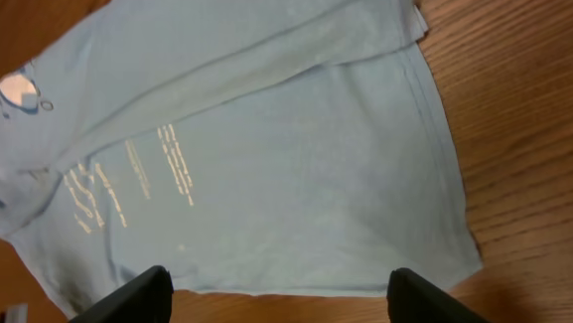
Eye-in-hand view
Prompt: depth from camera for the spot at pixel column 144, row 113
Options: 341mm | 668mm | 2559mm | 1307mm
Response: 341mm

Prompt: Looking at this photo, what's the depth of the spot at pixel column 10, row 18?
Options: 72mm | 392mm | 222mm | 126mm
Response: 392mm

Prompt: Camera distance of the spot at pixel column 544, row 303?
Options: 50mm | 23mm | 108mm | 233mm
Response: 233mm

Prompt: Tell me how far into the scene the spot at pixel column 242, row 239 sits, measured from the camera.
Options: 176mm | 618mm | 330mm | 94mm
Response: 330mm

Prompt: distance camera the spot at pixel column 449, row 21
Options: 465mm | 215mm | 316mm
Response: 215mm

